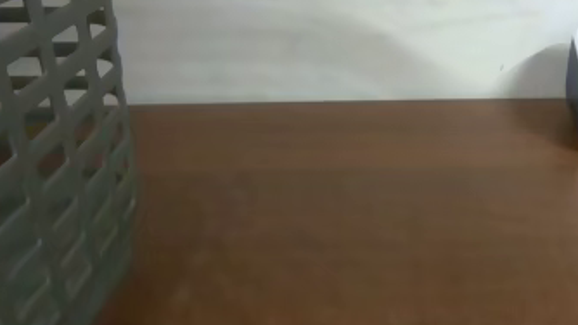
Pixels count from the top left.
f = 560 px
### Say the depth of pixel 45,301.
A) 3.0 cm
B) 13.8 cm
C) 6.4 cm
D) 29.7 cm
D) 29.7 cm

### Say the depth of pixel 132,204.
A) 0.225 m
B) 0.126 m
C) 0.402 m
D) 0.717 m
C) 0.402 m

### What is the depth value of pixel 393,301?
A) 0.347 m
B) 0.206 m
A) 0.347 m

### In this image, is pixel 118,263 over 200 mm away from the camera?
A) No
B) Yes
B) Yes

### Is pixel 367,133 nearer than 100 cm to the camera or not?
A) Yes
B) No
A) Yes

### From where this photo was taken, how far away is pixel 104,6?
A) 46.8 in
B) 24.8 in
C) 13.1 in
C) 13.1 in

